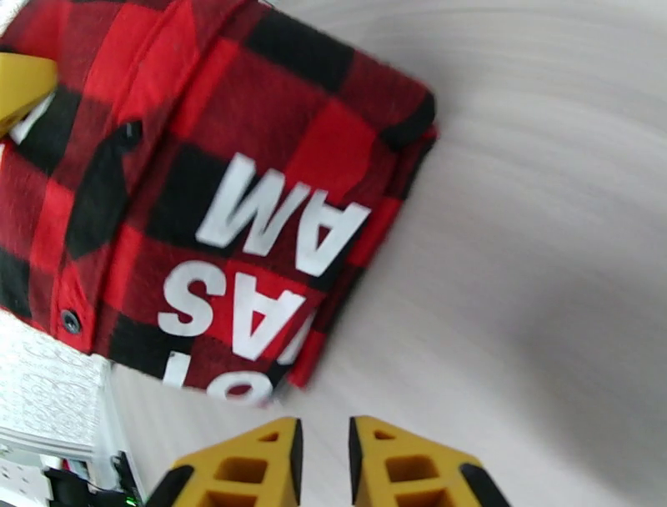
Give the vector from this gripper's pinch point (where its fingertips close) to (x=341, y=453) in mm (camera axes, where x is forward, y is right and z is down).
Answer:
(69, 2, 51)

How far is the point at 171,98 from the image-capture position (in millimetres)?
110

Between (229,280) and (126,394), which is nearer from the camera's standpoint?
(229,280)

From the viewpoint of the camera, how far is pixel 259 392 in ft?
0.599

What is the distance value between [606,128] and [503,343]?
0.347 feet

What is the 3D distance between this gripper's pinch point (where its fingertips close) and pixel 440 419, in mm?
63

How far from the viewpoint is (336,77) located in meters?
0.130

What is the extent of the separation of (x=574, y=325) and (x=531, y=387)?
0.029 metres

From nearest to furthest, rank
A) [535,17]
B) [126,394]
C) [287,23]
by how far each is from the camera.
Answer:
[287,23] < [535,17] < [126,394]

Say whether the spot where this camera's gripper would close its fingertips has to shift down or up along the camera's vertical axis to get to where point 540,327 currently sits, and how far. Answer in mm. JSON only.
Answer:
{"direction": "up", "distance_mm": 22}

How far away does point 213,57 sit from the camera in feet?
0.361

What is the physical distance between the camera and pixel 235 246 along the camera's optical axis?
145 mm

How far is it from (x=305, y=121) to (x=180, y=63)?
57 mm

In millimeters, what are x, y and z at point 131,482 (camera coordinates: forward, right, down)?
(335, -276, 309)

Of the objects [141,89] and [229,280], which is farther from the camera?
[229,280]

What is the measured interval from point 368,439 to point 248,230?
0.099m

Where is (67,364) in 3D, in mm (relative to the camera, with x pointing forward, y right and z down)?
(493, -510, 207)

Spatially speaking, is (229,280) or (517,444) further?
(229,280)

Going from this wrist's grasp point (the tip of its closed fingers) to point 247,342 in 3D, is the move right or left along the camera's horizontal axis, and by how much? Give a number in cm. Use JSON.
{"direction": "left", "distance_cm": 4.4}

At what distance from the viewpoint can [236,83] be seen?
0.117 metres

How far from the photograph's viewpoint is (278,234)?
0.150 metres

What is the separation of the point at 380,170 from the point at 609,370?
133 millimetres

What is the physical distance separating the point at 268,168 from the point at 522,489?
0.544 feet

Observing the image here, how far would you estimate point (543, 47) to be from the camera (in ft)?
0.436

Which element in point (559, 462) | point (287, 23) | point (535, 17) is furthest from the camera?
point (535, 17)

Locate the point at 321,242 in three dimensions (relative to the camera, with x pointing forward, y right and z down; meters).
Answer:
(0.159, -0.005, -0.007)

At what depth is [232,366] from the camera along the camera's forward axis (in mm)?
168
